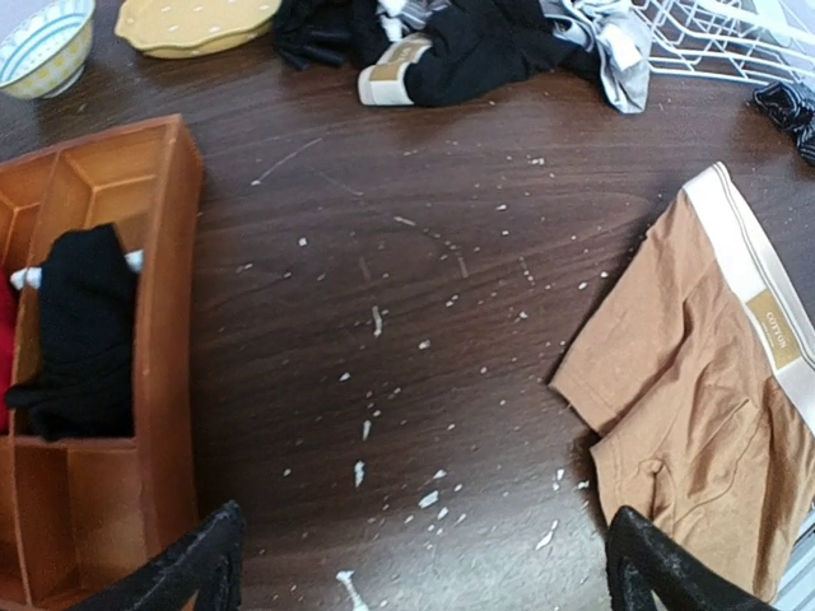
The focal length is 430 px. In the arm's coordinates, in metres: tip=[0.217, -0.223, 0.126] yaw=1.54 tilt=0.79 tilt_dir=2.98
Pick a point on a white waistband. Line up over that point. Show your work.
White waistband: pixel (751, 266)
Where the gripper would land: (396, 499)
Offset right in the image ≈ 0.254 m
Offset up in the image ≈ 0.136 m
Image right, in the arm's axes = (cos(yaw), sin(yaw)) = (cos(1.54), sin(1.54)) = (0.031, 1.000)
Image up, in the arm's axes = (-sin(yaw), cos(yaw)) = (-1.000, 0.031)
Move = offset right · image right + offset up · image up = 0.254 · (0.031, 1.000) + 0.136 · (-1.000, 0.031) = (-0.128, 0.258) m
Goal = tip + move = (0.217, -0.223) + (-0.128, 0.258) = (0.089, 0.035) m
Length of the move = √((-0.128)² + 0.258²) = 0.288 m
Lined up before the move (within 0.02 m)? 0.288 ≥ 0.02, so no
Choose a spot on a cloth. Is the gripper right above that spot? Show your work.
Cloth: pixel (80, 395)
Where the gripper would land: (396, 499)
Offset right in the image ≈ -0.144 m
Offset up in the image ≈ 0.035 m
Image right, in the arm's axes = (cos(yaw), sin(yaw)) = (cos(1.54), sin(1.54)) = (0.031, 1.000)
Image up, in the arm's axes = (-sin(yaw), cos(yaw)) = (-1.000, 0.031)
Move = offset right · image right + offset up · image up = -0.144 · (0.031, 1.000) + 0.035 · (-1.000, 0.031) = (-0.039, -0.143) m
Goal = tip + move = (0.217, -0.223) + (-0.039, -0.143) = (0.178, -0.366) m
Length of the move = √((-0.039)² + (-0.143)²) = 0.148 m
Lined up (within 0.02 m)? 0.148 ≥ 0.02, so no
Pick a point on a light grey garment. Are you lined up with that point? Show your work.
Light grey garment: pixel (606, 26)
Where the gripper would land: (396, 499)
Offset right in the image ≈ 0.139 m
Offset up in the image ≈ 0.295 m
Image right, in the arm's axes = (cos(yaw), sin(yaw)) = (cos(1.54), sin(1.54)) = (0.031, 1.000)
Image up, in the arm's axes = (-sin(yaw), cos(yaw)) = (-1.000, 0.031)
Move = offset right · image right + offset up · image up = 0.139 · (0.031, 1.000) + 0.295 · (-1.000, 0.031) = (-0.291, 0.148) m
Goal = tip + move = (0.217, -0.223) + (-0.291, 0.148) = (-0.074, -0.075) m
Length of the move = √((-0.291)² + 0.148²) = 0.326 m
Lined up (within 0.02 m)? 0.326 ≥ 0.02, so no
